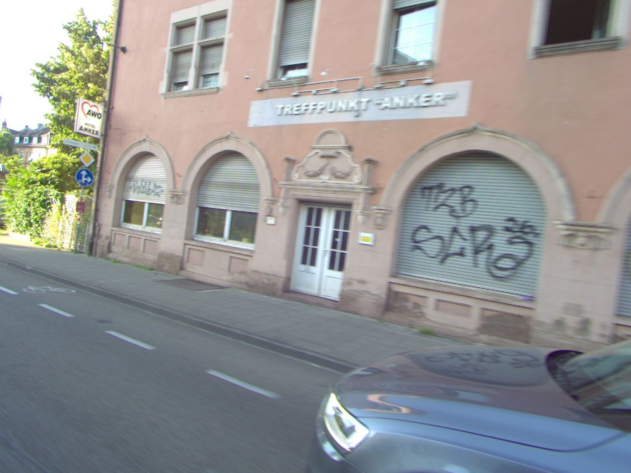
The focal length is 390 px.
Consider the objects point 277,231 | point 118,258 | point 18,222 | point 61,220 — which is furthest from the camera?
point 18,222

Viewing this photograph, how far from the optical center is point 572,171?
6.42m

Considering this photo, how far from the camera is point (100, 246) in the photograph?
13.2m

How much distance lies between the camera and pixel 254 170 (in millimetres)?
10132

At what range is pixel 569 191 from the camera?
6.37 meters

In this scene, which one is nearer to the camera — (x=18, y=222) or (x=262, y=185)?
(x=262, y=185)

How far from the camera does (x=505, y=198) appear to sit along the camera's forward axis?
7.12m

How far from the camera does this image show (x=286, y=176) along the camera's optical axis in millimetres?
9315

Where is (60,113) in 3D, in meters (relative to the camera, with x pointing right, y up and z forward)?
(-12.96, 6.02, 19.80)

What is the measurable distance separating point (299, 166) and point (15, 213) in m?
14.3

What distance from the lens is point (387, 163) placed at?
26.5ft

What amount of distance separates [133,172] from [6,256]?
174 inches

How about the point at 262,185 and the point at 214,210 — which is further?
the point at 214,210

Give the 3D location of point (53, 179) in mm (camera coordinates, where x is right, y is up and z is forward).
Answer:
(-12377, 2562, 18259)

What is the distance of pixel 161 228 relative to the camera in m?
11.8

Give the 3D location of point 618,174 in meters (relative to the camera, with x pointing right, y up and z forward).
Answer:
(4.69, 0.92, 6.10)

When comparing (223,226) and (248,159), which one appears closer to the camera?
(248,159)

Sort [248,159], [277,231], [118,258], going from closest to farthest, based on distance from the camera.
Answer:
[277,231]
[248,159]
[118,258]

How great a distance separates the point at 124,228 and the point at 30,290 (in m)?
5.81

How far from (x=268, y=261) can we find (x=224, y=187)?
262 cm

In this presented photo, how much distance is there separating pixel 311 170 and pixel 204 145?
12.3 ft

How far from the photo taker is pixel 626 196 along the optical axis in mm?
6031

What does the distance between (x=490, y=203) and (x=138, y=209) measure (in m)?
11.3
